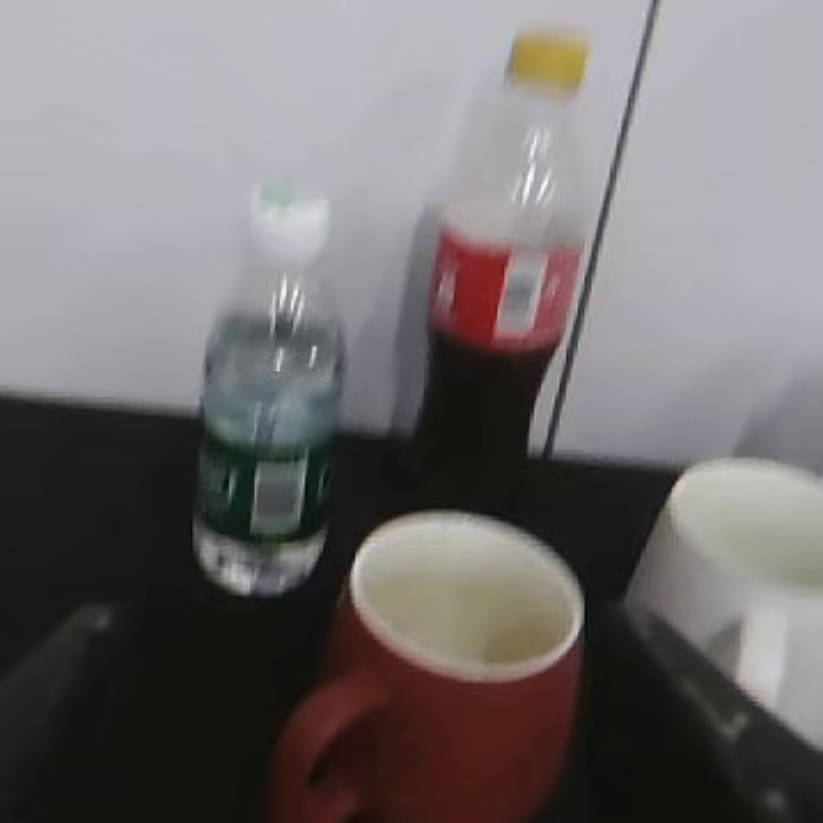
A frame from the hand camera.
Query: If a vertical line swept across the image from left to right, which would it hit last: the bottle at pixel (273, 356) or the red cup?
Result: The red cup
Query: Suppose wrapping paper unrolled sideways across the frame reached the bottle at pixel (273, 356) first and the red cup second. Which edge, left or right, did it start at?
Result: Left
